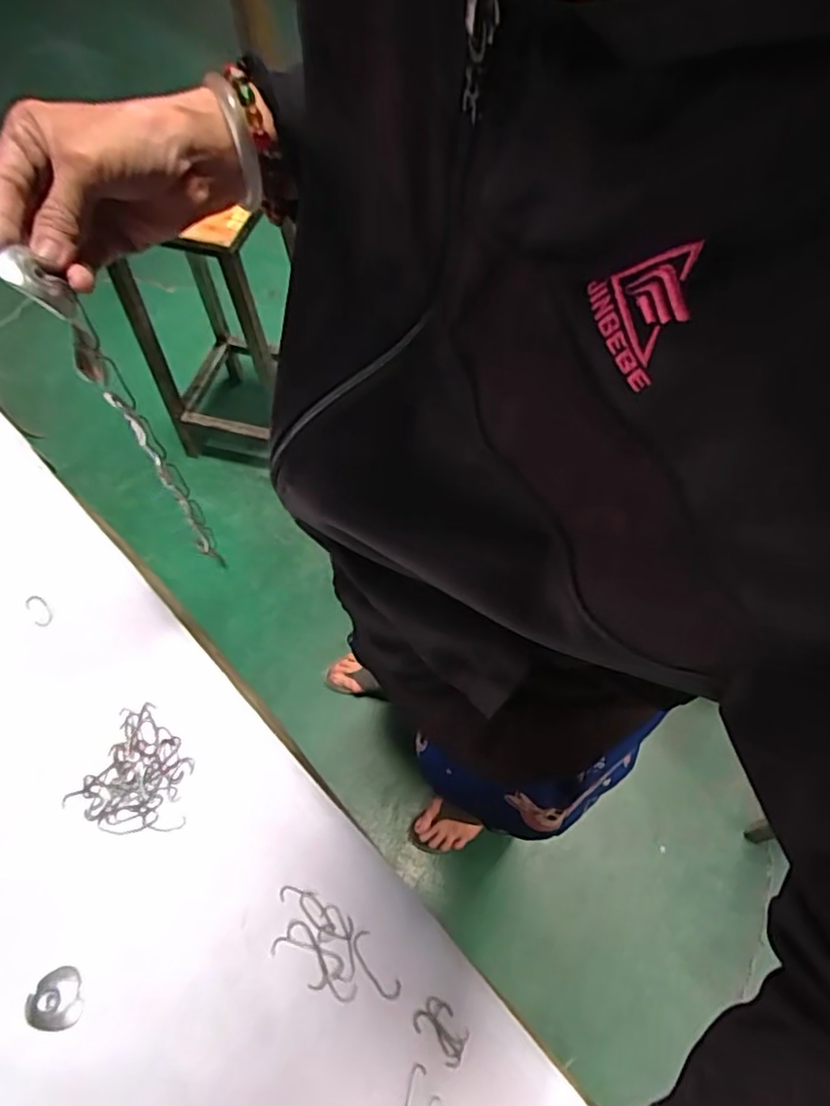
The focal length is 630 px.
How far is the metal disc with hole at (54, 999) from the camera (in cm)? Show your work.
Edges: (56, 968), (56, 1032)
True size: about 4.3 cm
Size in pixels = 1032 - 968 = 64 px
Distance = focal length * true size / size in pixels = 630 * 4.3 / 64 = 42.3 cm
